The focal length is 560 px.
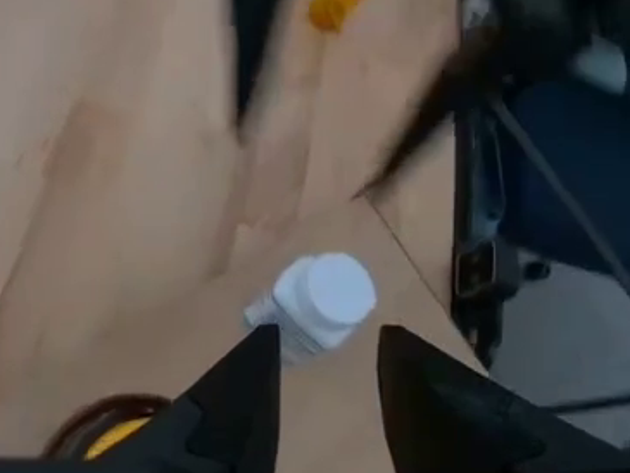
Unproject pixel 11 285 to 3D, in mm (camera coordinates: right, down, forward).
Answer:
(-192, 31, 341)

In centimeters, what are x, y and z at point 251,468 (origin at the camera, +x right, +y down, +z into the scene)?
(-0.8, 2.8, 6.6)

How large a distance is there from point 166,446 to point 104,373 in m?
0.270

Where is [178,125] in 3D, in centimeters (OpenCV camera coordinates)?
(-10.8, -8.8, 43.9)

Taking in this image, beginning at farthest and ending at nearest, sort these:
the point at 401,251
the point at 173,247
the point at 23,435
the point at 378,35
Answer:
the point at 378,35, the point at 401,251, the point at 173,247, the point at 23,435

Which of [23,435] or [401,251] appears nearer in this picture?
[23,435]

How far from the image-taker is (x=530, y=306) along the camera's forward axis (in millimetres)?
1378

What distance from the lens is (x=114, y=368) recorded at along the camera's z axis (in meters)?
0.307

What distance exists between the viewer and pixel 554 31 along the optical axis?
180 millimetres

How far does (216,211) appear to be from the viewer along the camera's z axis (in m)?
0.423

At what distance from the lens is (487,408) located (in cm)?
7.2

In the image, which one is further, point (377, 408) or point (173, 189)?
point (173, 189)

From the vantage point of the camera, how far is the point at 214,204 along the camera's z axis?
0.425 m

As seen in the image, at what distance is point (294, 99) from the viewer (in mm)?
500

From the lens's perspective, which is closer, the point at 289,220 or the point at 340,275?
the point at 340,275

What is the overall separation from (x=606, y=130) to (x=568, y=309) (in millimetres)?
464

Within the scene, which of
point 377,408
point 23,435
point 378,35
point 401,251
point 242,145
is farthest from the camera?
point 378,35

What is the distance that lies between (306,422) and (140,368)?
0.349 ft

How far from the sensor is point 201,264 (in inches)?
15.78

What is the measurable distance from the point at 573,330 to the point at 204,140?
123.6cm

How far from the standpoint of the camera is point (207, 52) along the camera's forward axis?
1.572 ft

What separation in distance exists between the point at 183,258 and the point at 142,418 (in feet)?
0.690
